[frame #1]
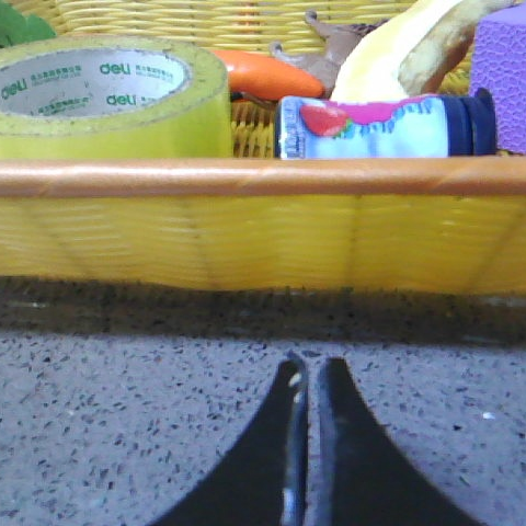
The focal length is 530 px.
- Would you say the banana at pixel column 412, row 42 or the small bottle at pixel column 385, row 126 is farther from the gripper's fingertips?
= banana
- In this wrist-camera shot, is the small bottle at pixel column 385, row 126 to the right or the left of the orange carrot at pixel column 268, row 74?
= right
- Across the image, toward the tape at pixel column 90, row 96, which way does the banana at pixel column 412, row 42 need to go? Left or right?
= left
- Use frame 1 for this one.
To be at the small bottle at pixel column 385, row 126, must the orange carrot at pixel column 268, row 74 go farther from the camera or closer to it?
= closer
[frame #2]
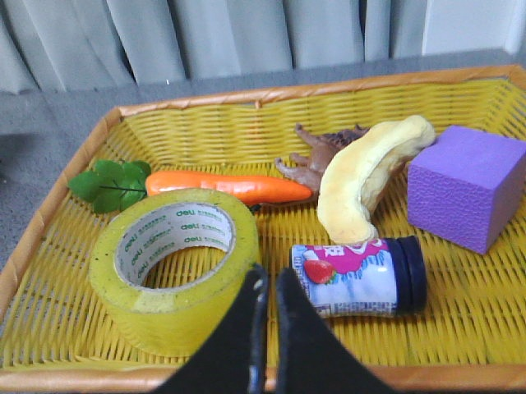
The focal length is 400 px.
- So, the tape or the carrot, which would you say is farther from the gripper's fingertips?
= carrot
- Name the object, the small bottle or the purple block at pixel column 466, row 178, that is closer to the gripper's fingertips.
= small bottle
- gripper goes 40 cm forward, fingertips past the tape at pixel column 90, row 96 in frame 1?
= yes
